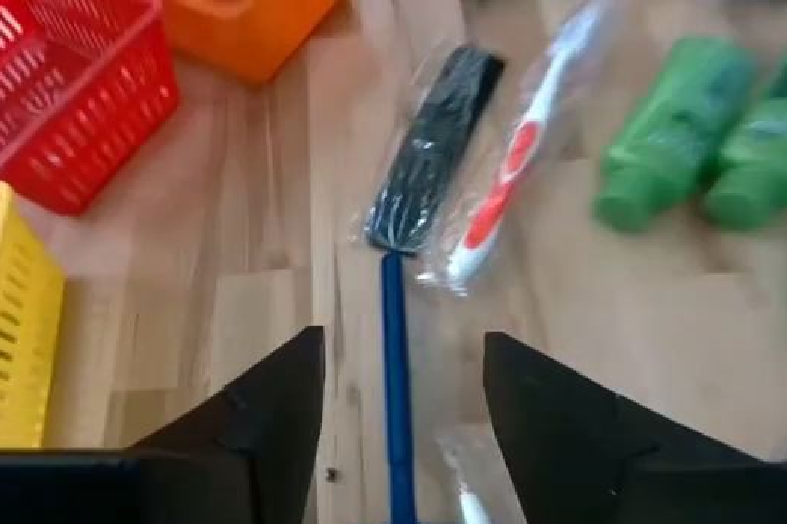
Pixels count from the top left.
(1) What width must the gripper clear to close on the green mini bottle @ (x=657, y=157), in inches?
Solution: 1.7 inches or so.
(2) Report the depth value at the green mini bottle @ (x=657, y=157). (in inches)
Solution: 9.2 inches.
(3) What's the camera's distance to the toothbrush @ (x=473, y=248), in inches?
Solution: Depth: 9.9 inches.
